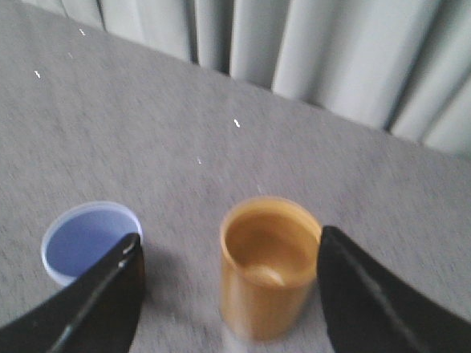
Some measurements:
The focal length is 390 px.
In the left-right direction, how far is the blue cup from the fingers? Around 13.5 centimetres to the left.
Checking: how far is the blue cup from my camera right now? Estimated at 36.6 centimetres.
